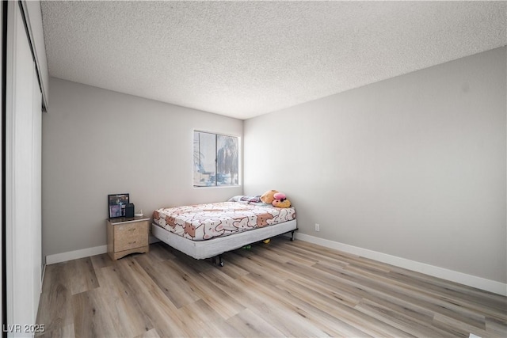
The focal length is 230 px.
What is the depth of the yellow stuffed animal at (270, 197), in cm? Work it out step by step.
Opposite edges: (274, 189), (266, 204)
Actual size ≈ 32.5 cm
Size in the image = √((274 − 266)² + (204 − 189)²) = 17 px
Distance from the camera = focal length × actual size ÷ size in the image = 230 × 32.5 ÷ 17 = 439.7 cm
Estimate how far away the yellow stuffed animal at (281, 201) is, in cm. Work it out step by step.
Opposite edges: (271, 203), (291, 203)
Actual size ≈ 37.7 cm
Size in the image = 291 − 271 = 20 px
Distance from the camera = focal length × actual size ÷ size in the image = 230 × 37.7 ÷ 20 = 433.6 cm
